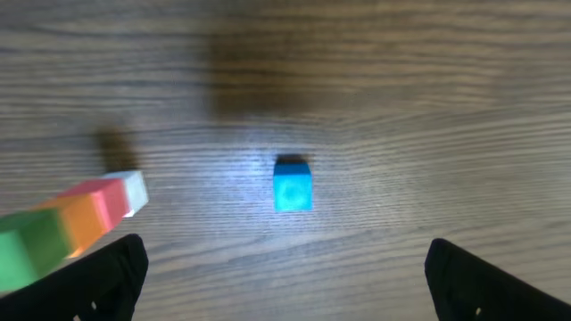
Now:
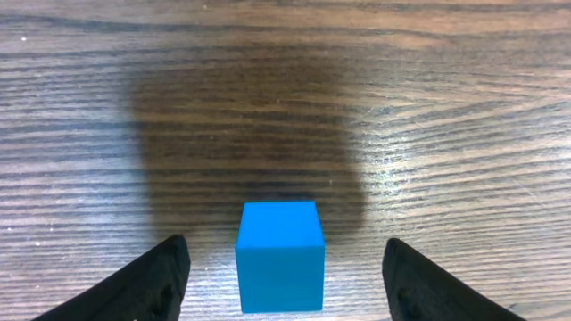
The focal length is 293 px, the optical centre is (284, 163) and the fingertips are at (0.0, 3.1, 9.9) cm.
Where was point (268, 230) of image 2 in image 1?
[287, 171]
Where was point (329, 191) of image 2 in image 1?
[316, 158]
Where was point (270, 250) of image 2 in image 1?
[289, 177]
